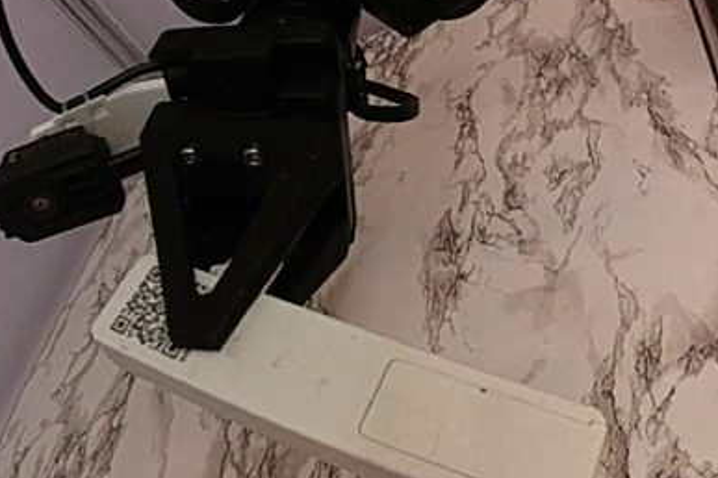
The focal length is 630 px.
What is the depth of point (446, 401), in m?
0.154
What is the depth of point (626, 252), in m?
0.343
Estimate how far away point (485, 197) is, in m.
0.441
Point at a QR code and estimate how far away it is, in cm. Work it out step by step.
Pixel: (138, 323)
Opposite edges: (114, 332), (164, 315)
Size in pixels = √((164 − 114)² + (332 − 315)²) = 53 px
Actual size ≈ 1.6 cm
Distance from the camera = focal length × actual size ÷ size in pixels = 630 × 1.6 ÷ 53 = 19.0 cm
